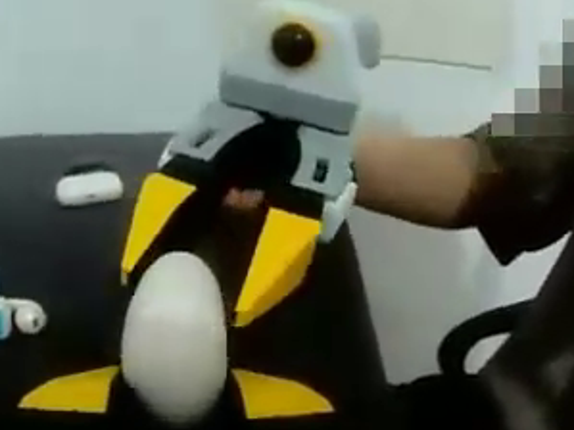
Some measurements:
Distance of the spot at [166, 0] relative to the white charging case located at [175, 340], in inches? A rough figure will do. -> around 29in
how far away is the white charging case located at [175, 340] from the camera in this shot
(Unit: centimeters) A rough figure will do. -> around 9cm
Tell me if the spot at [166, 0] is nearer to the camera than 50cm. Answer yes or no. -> no
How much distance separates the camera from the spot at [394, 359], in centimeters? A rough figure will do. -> around 90cm
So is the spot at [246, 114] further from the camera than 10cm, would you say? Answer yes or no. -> yes
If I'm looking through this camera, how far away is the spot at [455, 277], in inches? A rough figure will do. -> around 33in
